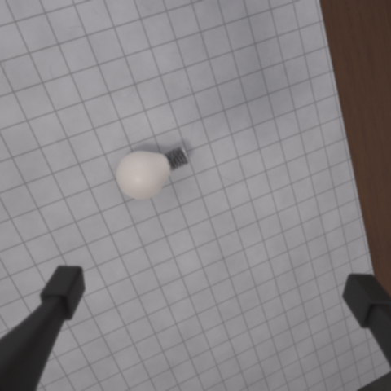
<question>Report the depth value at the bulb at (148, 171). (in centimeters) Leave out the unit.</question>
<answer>35.6</answer>
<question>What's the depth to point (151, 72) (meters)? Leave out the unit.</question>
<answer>0.391</answer>
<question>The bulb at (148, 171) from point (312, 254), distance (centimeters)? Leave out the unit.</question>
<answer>31.2</answer>
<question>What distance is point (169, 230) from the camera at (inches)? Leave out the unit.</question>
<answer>17.2</answer>
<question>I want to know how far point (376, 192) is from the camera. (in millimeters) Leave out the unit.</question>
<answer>1370</answer>
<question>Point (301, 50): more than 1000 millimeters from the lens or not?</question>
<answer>no</answer>
